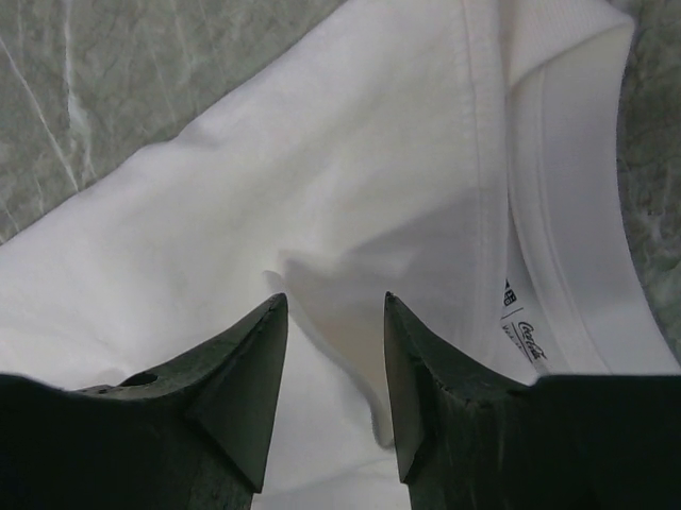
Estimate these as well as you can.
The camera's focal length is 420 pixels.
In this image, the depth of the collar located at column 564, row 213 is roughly 13.2 cm.
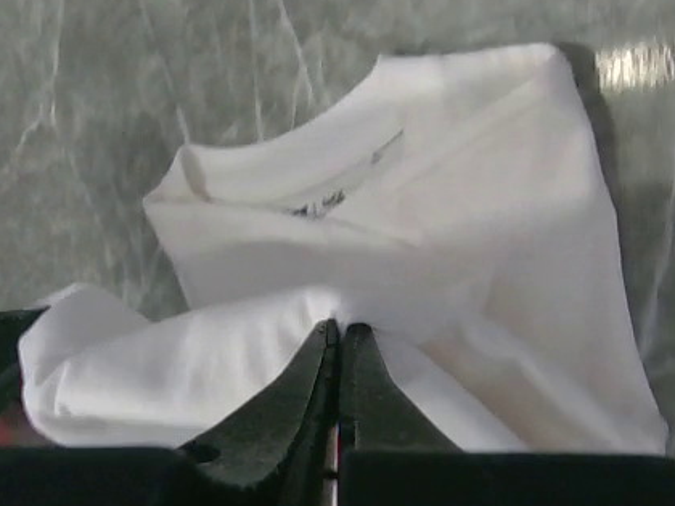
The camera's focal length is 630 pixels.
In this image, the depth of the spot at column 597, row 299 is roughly 22.6 cm.
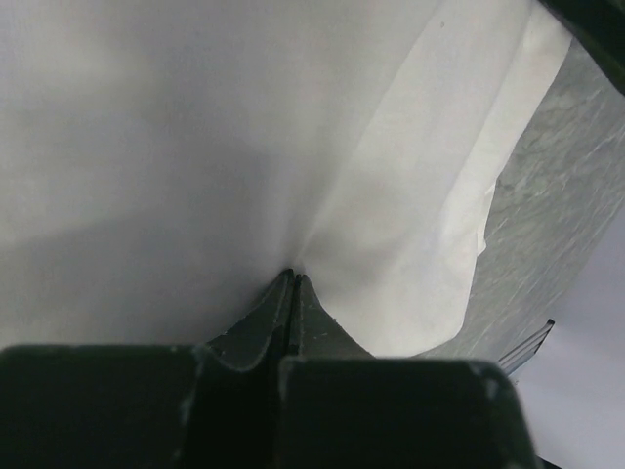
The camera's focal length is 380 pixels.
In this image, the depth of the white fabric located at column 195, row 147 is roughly 11.1 cm.
